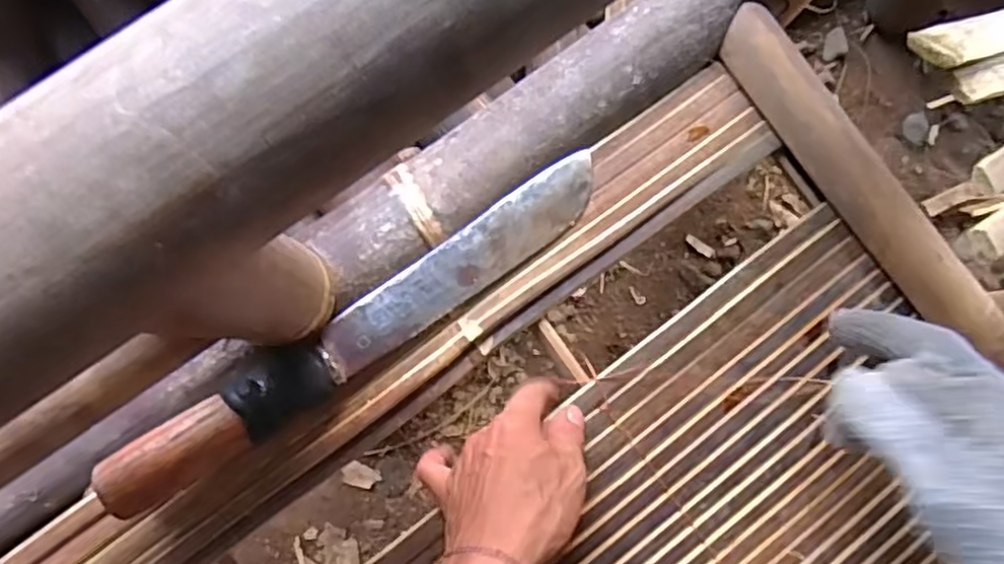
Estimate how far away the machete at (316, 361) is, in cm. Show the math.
Edges: (102, 504), (594, 180)
Actual size ≈ 35.3 cm
Size in pixels = √((594 − 102)² + (504 − 180)²) = 589 px
Focal length ≈ 680 px
Distance = focal length × actual size / size in pixels = 680 × 35.3 / 589 = 40.8 cm
